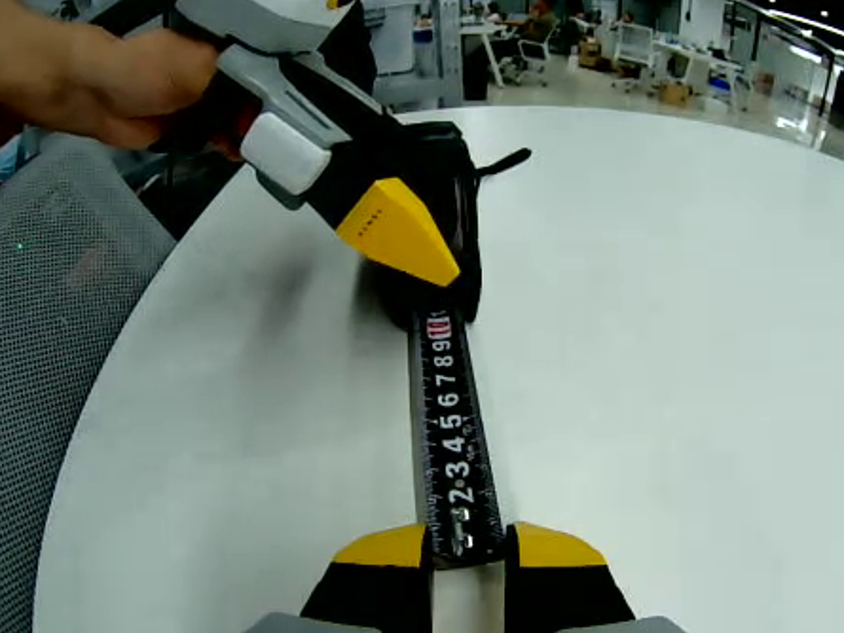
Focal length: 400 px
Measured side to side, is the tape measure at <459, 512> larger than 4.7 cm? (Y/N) N
